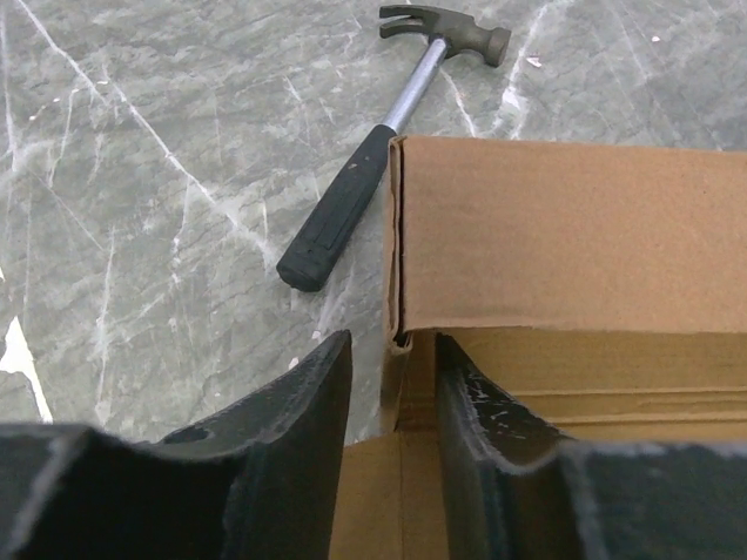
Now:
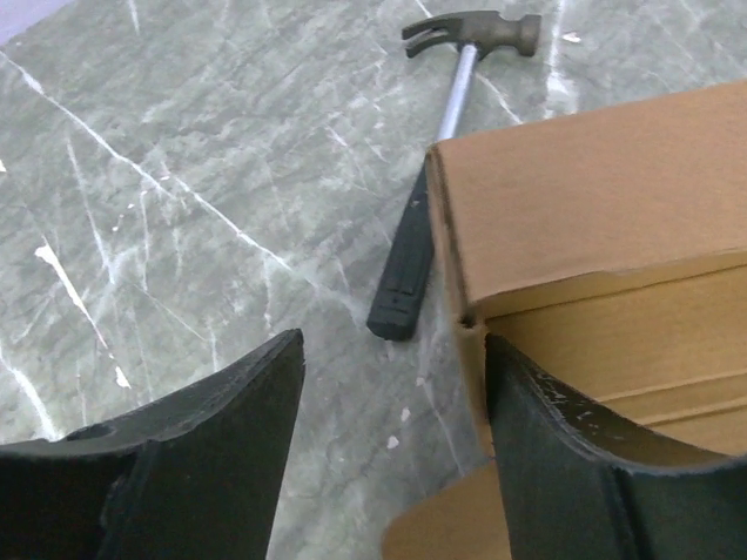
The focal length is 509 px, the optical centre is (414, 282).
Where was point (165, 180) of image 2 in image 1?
[102, 84]
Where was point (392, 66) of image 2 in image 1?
[363, 40]
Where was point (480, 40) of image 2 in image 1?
[451, 37]
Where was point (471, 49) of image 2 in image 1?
[441, 44]
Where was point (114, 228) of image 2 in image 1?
[31, 117]
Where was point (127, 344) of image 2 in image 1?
[13, 236]
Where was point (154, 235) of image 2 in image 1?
[75, 135]
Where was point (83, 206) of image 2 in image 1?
[2, 86]
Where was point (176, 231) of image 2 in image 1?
[101, 137]
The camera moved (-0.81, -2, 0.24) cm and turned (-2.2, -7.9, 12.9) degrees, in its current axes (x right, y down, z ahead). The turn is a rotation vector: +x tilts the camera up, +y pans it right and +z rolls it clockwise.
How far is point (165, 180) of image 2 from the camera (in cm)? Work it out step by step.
In image 1: (102, 84)
Lens distortion: small
Corrected for the turn = (102, 84) rotated by (2.2, 7.9, -12.9) degrees = (153, 140)
Disparity in y = 140 - 180 = -40 px
Pixels from centre = 140 - 282 = -142 px
Depth = (focal length * move down - pixels from centre * move ahead) / disparity = (509 * (-2) - (-142) * 0.24) / (-40) = (-1018 - (-34.08)) / (-40) = -983.92 / (-40) = 24.6 cm
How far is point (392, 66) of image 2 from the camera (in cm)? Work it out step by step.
In image 1: (363, 40)
Lens distortion: small
Corrected for the turn = (363, 40) rotated by (2.2, 7.9, -12.9) degrees = (377, 29)
Disparity in y = 29 - 66 = -37 px
Pixels from centre = 29 - 282 = -253 px
Depth = (focal length * move down - pixels from centre * move ahead) / disparity = (509 * (-2) - (-253) * 0.24) / (-37) = (-1018 - (-60.72)) / (-37) = -957.28 / (-37) = 25.9 cm
